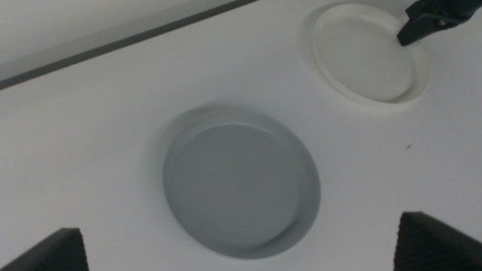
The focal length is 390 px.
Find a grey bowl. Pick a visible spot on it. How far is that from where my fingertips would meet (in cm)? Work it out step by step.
Where the fingertips would meet: pixel (240, 250), depth ≈ 11.9 cm
Grey bowl: pixel (242, 183), depth ≈ 46.0 cm
Forward = object depth - fingertip depth = 46.0 - 11.9 = 34.1 cm
Right of the fingertips ≈ 1.3 cm
Down from the fingertips ≈ 0.4 cm
Total distance = √(forward² + right² + down²) = √(34.1² + 1.3² + 0.4²) = 34.1 cm
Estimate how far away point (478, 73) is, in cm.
63.2
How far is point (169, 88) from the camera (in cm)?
51.4
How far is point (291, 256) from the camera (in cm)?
43.8
